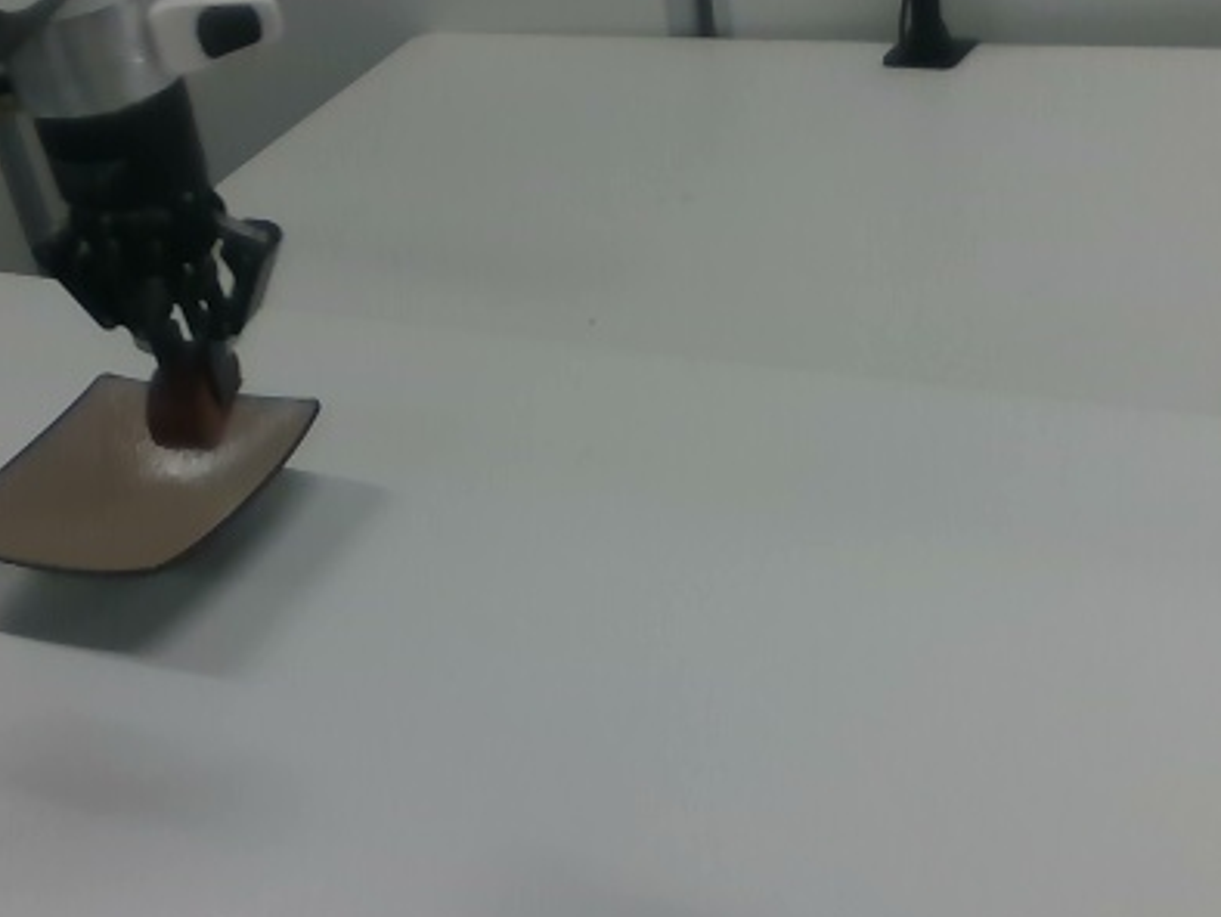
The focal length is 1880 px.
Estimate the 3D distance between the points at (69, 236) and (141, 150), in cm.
9.8
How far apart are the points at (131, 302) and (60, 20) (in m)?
0.17
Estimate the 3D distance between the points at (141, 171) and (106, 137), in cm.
2.4
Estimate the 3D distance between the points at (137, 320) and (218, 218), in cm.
8.1
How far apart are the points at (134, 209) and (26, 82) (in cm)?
7.9
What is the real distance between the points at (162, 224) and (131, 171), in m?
0.04
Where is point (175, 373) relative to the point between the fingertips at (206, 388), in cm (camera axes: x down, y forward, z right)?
-0.8, -0.9, -1.5
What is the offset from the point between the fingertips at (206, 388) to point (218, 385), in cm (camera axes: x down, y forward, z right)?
-0.1, -1.9, 1.0
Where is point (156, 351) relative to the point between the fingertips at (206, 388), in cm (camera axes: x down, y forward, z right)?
-1.9, -2.1, -2.2
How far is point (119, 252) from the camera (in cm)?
94.8
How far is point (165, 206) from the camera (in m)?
0.93
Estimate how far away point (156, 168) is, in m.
0.91
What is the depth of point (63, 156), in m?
0.90
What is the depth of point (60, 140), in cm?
89.4
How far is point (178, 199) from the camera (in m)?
0.93
